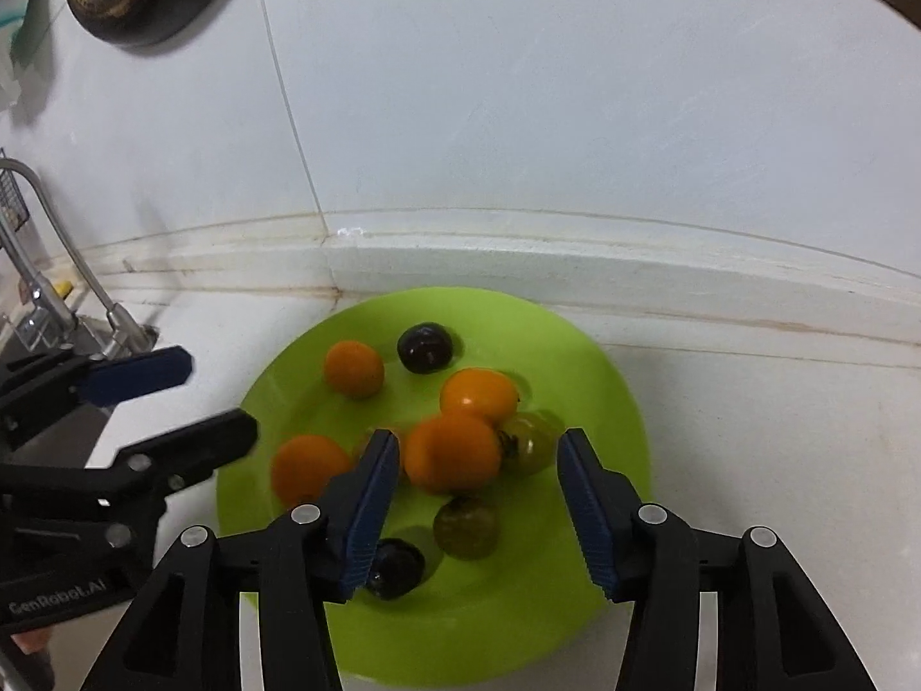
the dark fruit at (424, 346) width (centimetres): 3.0
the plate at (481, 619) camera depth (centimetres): 12.7
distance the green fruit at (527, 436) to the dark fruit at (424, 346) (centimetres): 7.6
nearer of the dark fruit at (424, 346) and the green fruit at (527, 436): green fruit
